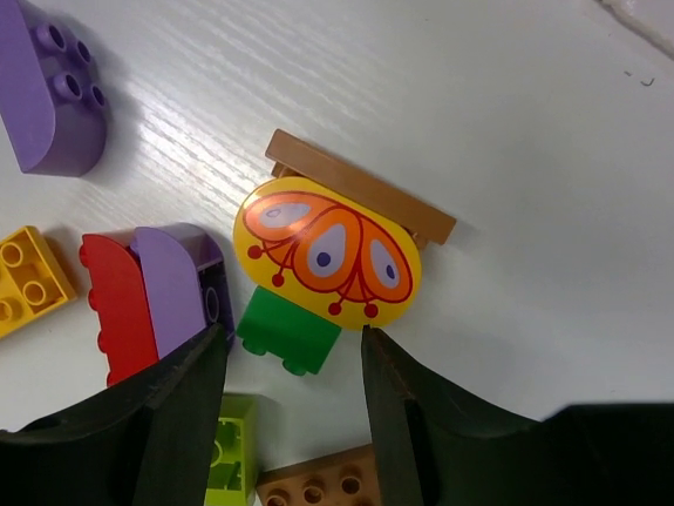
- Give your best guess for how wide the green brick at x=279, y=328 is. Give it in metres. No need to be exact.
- 0.02 m
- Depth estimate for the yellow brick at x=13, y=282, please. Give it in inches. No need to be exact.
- 7 in
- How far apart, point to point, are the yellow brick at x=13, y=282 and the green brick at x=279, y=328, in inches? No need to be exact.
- 4 in
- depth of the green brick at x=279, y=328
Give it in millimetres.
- 155 mm
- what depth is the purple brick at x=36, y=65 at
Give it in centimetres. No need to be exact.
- 15 cm
